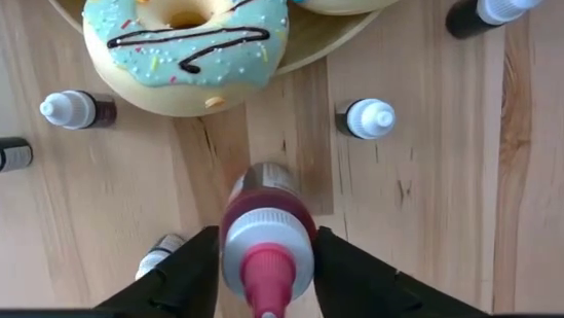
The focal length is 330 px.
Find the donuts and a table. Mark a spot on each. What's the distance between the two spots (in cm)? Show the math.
Donuts: pixel (184, 45), depth ≈ 11.7 cm
Table: pixel (423, 205), depth ≈ 18.2 cm
Offset across the image ≈ 13.5 cm
Depth offset = 18.2 − 11.7 = 6.5 cm
Total distance = √(offset across the image² + depth offset²) = √(13.5² + 6.5²) = 15.0 cm
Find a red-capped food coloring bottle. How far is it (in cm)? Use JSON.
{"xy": [263, 241], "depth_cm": 8.8}
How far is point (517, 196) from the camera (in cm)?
17.8
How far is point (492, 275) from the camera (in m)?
0.187
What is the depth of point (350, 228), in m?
0.187
